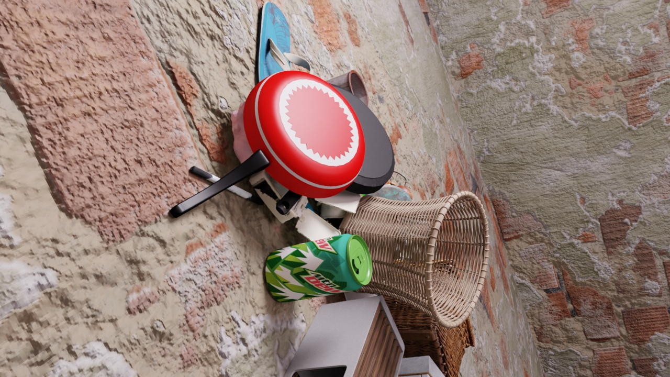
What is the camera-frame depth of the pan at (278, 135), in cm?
68.6
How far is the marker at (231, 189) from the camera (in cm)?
68.9
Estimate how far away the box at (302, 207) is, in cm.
79.7
